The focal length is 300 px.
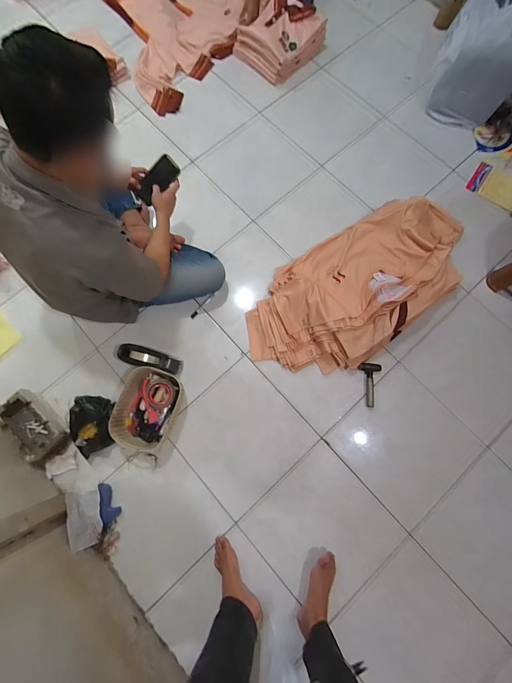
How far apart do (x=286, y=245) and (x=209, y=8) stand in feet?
3.925

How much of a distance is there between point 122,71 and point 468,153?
150.1cm

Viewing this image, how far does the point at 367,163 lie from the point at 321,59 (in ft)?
1.718

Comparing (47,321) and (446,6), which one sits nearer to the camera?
(47,321)

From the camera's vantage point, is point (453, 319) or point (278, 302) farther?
point (453, 319)

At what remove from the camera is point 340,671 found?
669mm

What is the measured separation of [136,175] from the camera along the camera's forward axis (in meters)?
0.955

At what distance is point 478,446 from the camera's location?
100.4 centimetres

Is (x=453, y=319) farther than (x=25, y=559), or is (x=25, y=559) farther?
(x=453, y=319)

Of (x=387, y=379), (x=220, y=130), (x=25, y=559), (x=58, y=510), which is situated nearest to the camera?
(x=25, y=559)

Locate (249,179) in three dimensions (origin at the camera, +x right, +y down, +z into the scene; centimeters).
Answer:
(-2.7, -67.8, 124.3)

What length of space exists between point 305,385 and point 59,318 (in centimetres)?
95.8

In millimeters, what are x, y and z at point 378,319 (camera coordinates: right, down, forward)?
(403, -73, 977)

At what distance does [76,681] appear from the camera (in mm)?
643

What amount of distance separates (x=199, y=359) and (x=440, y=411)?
0.868m

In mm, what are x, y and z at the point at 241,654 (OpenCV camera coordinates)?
(-33, 720, 683)

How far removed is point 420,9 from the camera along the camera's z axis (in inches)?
54.38

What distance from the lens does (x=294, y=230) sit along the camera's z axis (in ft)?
4.217

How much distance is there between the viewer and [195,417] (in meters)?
1.030

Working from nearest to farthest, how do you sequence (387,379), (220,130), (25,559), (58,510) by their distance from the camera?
(25,559) < (58,510) < (387,379) < (220,130)

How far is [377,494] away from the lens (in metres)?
0.950

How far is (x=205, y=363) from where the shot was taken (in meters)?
1.077

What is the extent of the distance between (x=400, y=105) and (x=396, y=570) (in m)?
1.774
